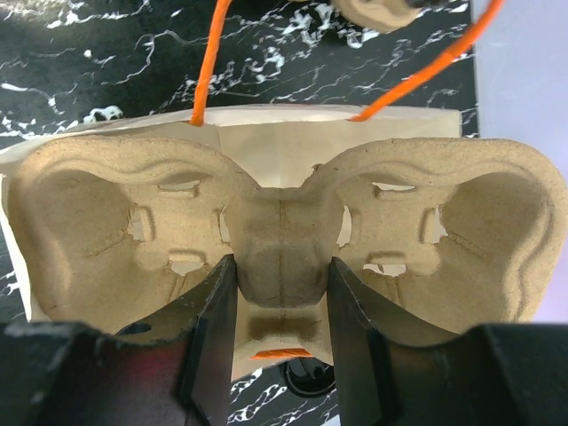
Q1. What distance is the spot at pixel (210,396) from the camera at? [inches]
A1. 3.3 in

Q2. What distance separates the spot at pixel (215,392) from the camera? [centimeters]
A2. 8.8 cm

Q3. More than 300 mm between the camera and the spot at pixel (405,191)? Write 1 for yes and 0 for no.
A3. 0

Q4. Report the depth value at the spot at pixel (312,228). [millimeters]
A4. 127 mm

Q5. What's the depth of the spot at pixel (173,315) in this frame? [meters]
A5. 0.083 m

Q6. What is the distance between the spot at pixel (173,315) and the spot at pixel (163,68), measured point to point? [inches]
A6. 13.6 in

